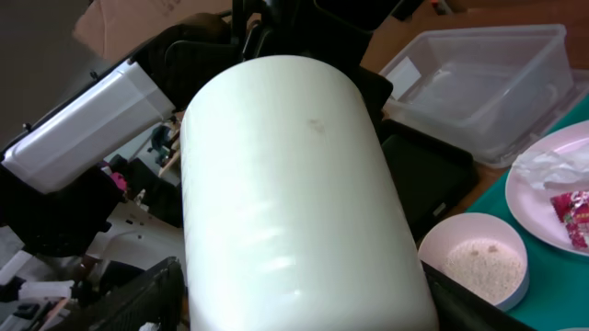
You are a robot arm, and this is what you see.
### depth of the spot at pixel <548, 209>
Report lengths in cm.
35.5cm

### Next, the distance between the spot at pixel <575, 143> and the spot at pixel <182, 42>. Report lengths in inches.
18.3in

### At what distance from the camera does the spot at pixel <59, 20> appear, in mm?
2551mm

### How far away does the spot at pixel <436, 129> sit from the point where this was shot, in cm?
48.9cm

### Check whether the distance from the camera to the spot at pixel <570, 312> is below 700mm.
yes

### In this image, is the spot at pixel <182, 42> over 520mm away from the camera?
no

